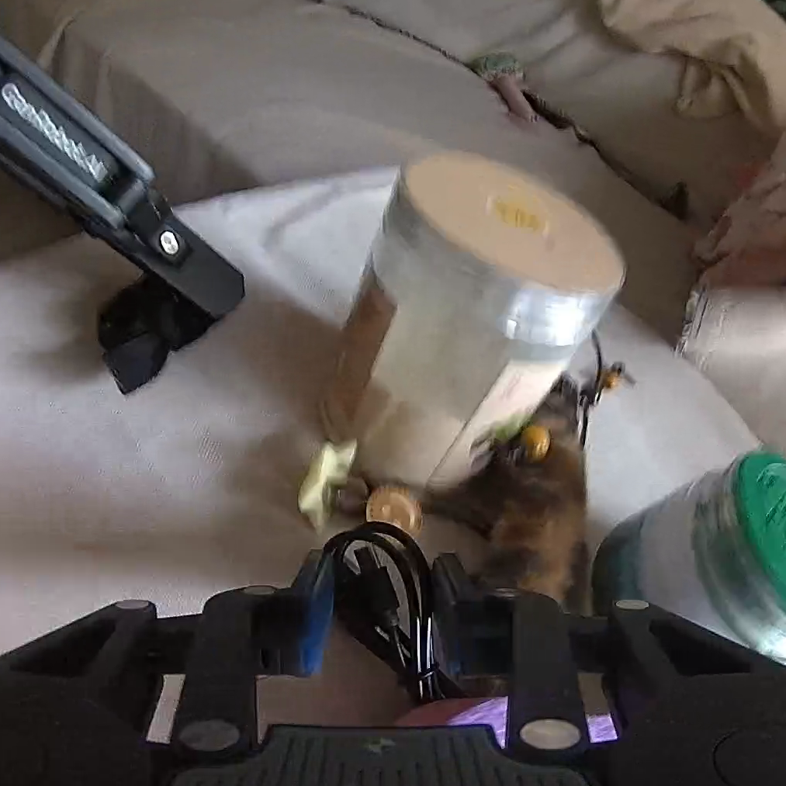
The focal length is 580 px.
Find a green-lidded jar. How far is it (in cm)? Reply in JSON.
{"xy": [752, 548], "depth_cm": 13.9}
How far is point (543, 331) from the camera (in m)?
0.15
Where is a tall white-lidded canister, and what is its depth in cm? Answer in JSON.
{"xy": [472, 323], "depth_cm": 15.2}
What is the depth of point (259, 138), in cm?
52.0
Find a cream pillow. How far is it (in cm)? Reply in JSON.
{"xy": [721, 44], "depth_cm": 57.5}
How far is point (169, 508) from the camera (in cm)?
18.1
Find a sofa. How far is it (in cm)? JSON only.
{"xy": [247, 75], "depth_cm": 60.6}
